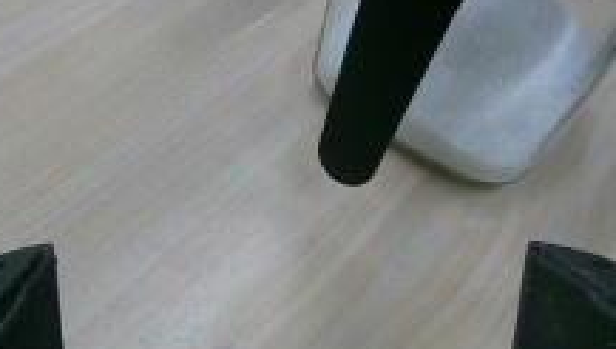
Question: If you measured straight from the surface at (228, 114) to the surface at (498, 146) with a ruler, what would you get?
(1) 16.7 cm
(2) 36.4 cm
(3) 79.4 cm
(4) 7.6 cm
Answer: 4

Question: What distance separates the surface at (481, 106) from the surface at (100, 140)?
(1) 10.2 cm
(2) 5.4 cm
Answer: 1

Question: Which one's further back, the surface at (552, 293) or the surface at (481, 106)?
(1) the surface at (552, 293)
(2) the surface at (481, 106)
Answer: 2

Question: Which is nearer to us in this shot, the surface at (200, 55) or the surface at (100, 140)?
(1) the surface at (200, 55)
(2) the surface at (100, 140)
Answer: 2

